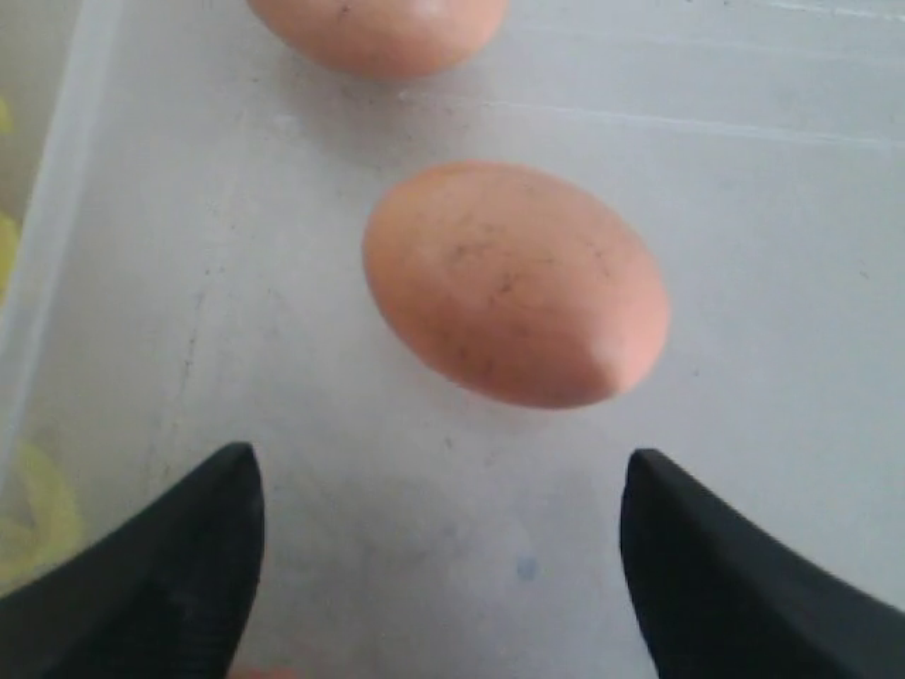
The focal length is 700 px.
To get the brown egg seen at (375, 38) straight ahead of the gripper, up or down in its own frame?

up

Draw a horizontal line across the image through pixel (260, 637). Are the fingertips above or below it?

above

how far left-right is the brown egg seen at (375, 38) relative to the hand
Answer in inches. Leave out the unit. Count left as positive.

+0.6

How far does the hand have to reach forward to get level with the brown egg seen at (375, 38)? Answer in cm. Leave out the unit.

5.1

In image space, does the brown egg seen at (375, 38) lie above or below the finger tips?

above

